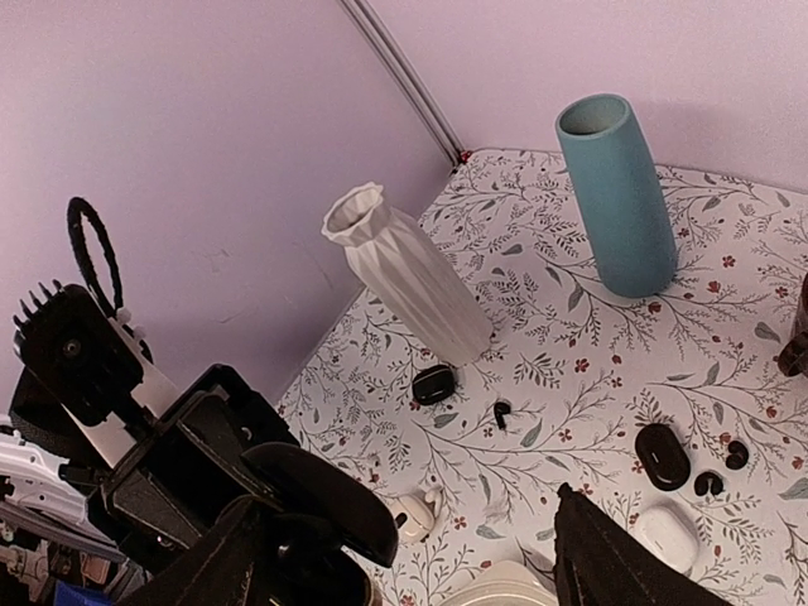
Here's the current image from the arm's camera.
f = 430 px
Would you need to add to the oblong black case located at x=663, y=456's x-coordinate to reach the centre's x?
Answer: no
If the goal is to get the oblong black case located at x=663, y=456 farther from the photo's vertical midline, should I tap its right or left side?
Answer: left
